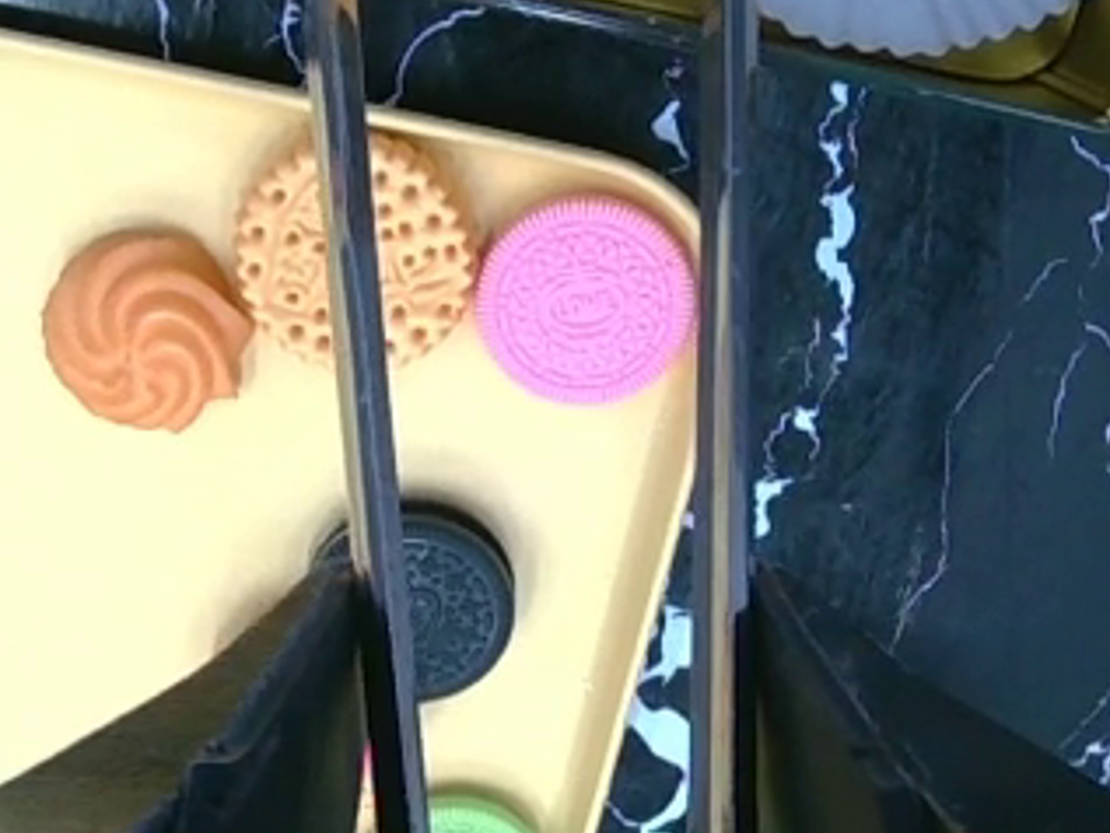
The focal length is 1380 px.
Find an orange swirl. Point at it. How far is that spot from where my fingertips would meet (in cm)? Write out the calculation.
Where the fingertips would meet: at (550, 596), depth ≈ 14.9 cm
Orange swirl: at (145, 330), depth ≈ 27.0 cm
Ahead = object depth - fingertip depth = 27.0 - 14.9 = 12.1 cm
Right of the fingertips ≈ -8.1 cm
Down from the fingertips ≈ -3.6 cm
Distance = √(ahead² + right² + down²) = √(12.1² + (-8.1)² + (-3.6)²) = 15.0 cm
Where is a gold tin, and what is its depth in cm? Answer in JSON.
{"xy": [1101, 61], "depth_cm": 24.6}
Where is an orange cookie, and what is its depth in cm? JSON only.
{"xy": [425, 236], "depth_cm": 26.7}
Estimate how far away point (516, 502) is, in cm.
30.2
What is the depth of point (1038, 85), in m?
0.261
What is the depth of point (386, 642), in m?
0.140
